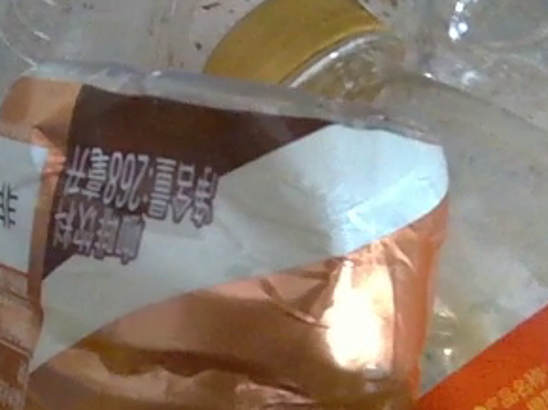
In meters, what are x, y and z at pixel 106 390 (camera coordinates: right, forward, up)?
(-0.017, 0.072, -0.019)

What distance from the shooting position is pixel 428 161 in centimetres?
8.2

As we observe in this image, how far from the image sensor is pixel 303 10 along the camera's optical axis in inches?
5.51

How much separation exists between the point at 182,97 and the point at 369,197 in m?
0.022

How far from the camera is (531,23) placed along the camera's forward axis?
0.468ft

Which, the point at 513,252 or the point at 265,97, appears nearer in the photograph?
the point at 265,97

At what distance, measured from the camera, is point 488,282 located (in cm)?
11.0

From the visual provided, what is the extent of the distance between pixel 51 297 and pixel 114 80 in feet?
0.080

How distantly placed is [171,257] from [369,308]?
0.069ft

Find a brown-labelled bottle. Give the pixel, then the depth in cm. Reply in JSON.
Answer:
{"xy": [191, 369], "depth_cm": 7.3}

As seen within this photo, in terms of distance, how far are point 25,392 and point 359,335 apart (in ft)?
0.115

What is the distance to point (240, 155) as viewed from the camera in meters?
0.075

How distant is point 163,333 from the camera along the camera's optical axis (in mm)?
73

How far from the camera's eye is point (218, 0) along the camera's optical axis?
190 mm

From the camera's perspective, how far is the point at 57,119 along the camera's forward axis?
3.01 inches

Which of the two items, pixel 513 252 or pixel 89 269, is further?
pixel 513 252

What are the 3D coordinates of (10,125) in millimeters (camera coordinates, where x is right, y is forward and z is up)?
(-29, 78, 9)
